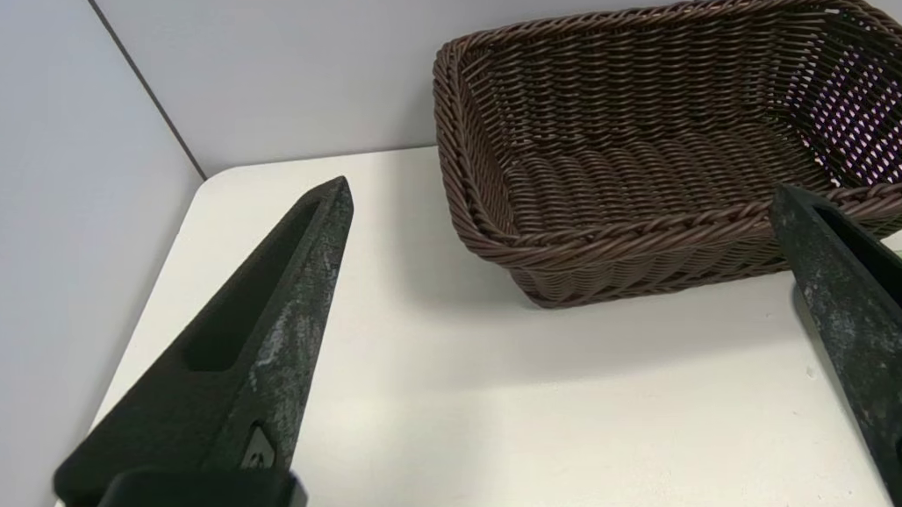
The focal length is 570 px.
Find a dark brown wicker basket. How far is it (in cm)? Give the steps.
Location: (726, 143)
Endpoints: (711, 0), (752, 276)
Span in pixels = sqrt((752 - 711)^2 + (276 - 0)^2) = 279 px
Physical span: about 19.0 cm
Distance from the camera = focal length * physical span / span in pixels = 570 * 19.0 / 279 = 38.8 cm
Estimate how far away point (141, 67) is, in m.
0.399
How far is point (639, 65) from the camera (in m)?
0.402
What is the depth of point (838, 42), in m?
0.388
